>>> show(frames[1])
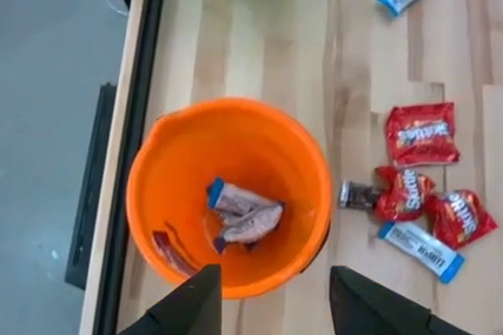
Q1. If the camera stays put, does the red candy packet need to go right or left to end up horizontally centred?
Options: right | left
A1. left

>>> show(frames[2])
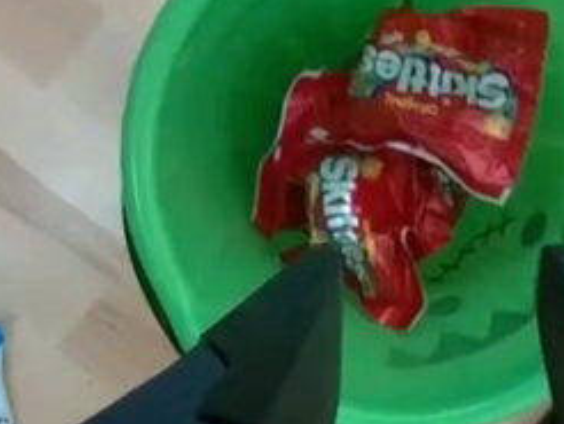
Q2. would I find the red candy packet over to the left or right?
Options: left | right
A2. right

